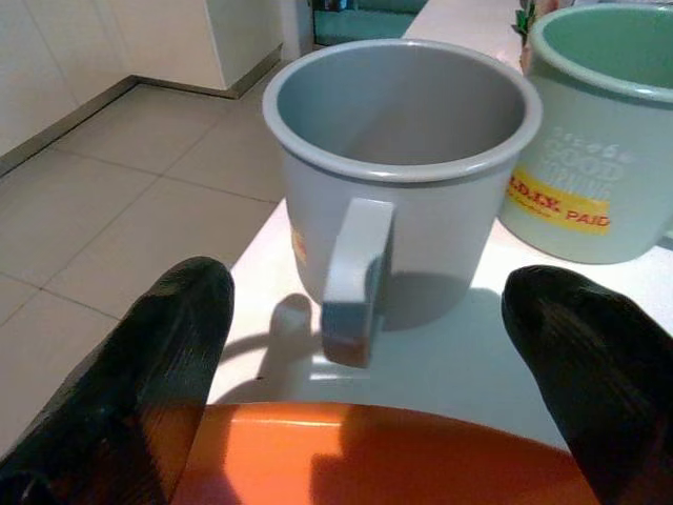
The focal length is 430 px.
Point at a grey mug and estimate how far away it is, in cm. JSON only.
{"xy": [394, 184], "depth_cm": 10.8}
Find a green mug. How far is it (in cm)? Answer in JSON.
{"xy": [605, 136], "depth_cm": 14.1}
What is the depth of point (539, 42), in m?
0.156
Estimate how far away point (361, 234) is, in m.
0.108
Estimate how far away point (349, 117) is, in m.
0.173
